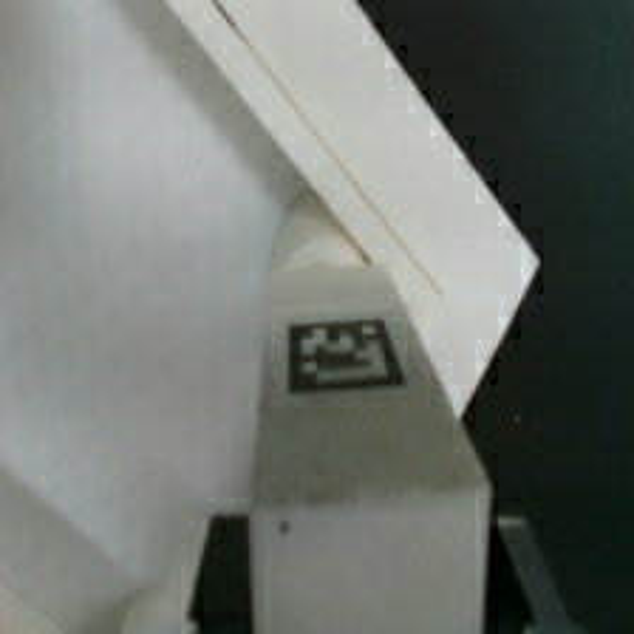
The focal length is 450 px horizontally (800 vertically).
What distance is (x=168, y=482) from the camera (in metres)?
0.175

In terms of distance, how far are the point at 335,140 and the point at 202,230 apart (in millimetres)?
56

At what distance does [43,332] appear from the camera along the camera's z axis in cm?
15.9

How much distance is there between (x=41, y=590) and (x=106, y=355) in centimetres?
7.0

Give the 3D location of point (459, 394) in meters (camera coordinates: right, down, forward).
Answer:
(0.043, 0.015, 0.140)

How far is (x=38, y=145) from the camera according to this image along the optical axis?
144 millimetres

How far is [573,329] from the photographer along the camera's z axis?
0.555 feet

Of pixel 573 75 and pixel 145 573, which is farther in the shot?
pixel 145 573

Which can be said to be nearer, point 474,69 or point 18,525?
point 474,69

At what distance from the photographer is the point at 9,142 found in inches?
5.66

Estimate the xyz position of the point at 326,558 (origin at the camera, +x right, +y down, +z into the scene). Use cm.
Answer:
(0.1, 2.0, 6.4)

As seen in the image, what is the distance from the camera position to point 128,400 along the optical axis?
0.547ft

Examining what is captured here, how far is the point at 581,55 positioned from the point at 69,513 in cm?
20.8

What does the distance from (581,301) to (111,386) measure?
6.87 inches

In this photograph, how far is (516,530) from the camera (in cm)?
8.4

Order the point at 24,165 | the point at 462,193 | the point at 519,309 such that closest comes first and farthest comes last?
the point at 462,193 → the point at 24,165 → the point at 519,309

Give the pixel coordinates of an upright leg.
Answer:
(346, 425)

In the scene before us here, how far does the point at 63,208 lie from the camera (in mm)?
150
